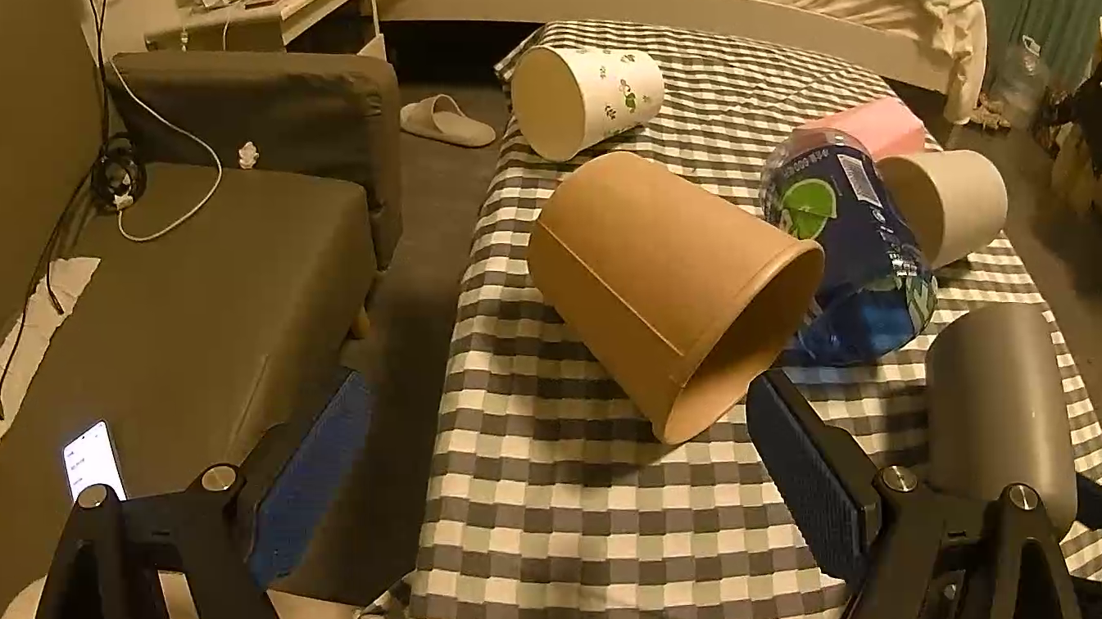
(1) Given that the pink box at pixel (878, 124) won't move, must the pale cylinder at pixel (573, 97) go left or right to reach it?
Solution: right
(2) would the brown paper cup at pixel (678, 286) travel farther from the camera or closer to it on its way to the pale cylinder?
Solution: farther
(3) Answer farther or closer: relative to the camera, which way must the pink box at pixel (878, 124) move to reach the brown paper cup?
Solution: closer
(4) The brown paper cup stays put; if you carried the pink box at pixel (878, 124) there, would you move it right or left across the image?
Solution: left
